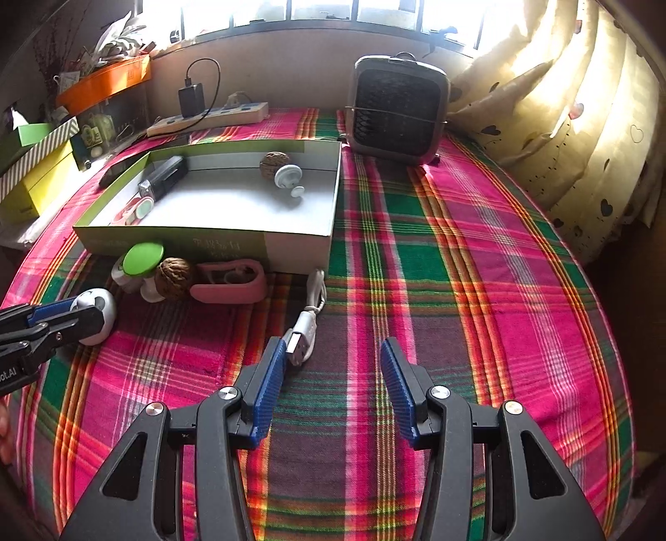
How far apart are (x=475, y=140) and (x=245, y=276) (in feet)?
1.853

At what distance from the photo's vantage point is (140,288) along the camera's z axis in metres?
0.146

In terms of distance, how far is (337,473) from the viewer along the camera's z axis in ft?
0.309

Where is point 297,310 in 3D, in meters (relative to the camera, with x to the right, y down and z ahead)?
(-0.020, 0.018, 0.150)

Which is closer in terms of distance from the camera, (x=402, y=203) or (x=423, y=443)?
(x=423, y=443)

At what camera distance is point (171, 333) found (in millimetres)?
132

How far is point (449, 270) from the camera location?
7.01 inches

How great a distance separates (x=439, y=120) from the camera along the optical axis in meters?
0.228

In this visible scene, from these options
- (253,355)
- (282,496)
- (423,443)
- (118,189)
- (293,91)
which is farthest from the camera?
(293,91)

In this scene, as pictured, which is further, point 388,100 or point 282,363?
point 388,100

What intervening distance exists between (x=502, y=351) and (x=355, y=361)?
10.0 centimetres

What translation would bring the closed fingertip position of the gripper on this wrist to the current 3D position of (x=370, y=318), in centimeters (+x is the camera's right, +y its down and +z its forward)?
(2.2, -1.3, 2.0)

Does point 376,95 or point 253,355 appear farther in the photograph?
point 376,95

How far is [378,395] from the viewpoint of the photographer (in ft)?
0.395

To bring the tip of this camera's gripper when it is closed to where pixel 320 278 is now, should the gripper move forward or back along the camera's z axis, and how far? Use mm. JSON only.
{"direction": "forward", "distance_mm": 25}

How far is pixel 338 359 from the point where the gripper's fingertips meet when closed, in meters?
0.007

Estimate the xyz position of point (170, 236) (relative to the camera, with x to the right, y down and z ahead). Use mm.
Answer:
(-105, -28, 143)

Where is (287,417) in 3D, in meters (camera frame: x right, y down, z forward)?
(-0.021, 0.067, 0.110)

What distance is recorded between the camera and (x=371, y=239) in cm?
19.2

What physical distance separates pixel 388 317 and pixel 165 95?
0.737 metres

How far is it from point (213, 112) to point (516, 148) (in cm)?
63.6

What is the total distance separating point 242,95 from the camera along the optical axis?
0.397 m

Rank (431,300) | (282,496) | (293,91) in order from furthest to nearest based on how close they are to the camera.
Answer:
(293,91) > (431,300) > (282,496)

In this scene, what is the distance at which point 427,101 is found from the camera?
0.707ft

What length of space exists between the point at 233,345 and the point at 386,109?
274 millimetres

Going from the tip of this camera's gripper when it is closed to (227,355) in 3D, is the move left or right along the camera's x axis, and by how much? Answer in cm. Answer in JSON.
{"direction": "left", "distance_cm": 5.8}

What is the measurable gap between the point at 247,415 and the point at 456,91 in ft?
1.904
